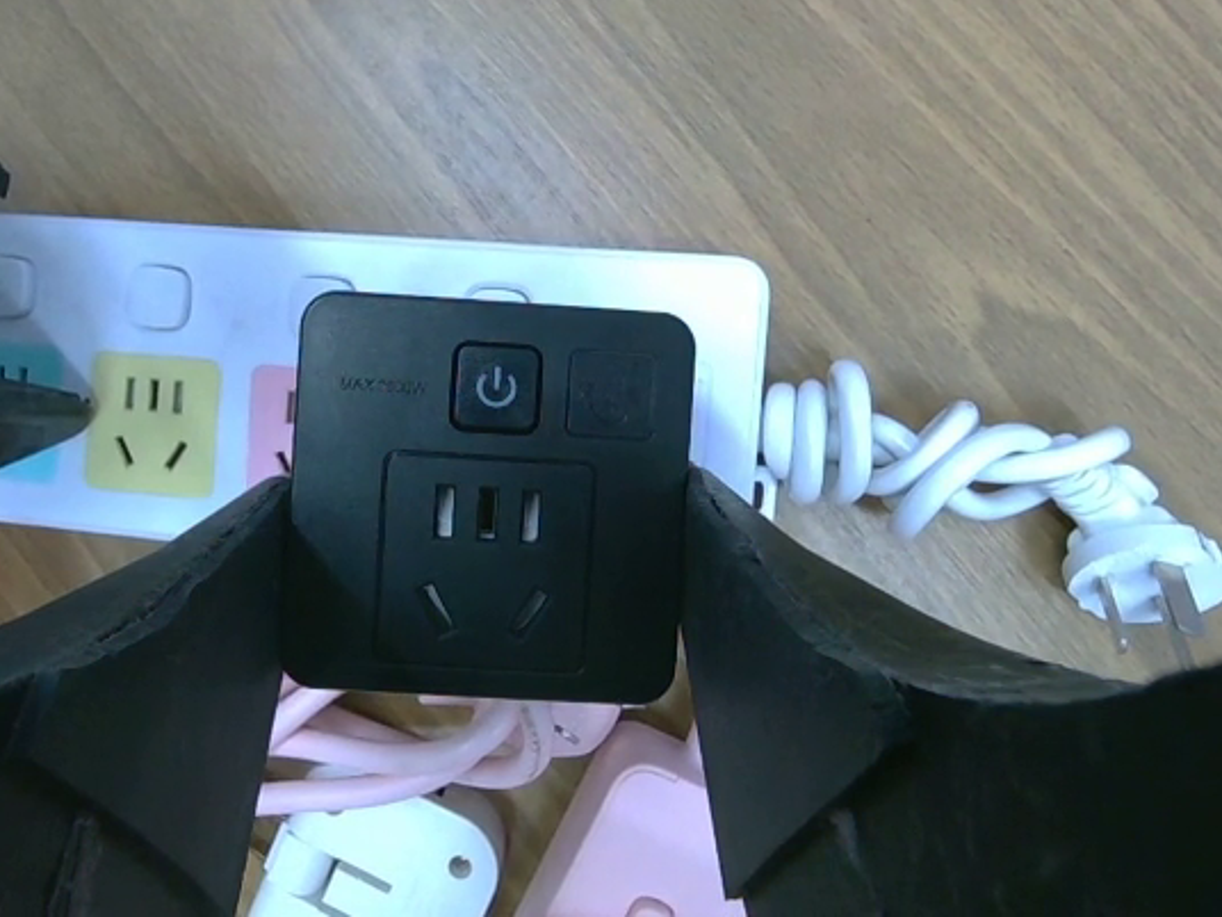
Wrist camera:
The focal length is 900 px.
**If the arm is centered on the black square adapter plug and needs to be centered on the white power strip at x=167, y=318, does it move right or left in the camera view?**
Left.

**Would moving the pink power strip at x=634, y=849 a bit to the right, as the camera sees it, bring it sideways closer to the white power strip at x=167, y=318?**
No.

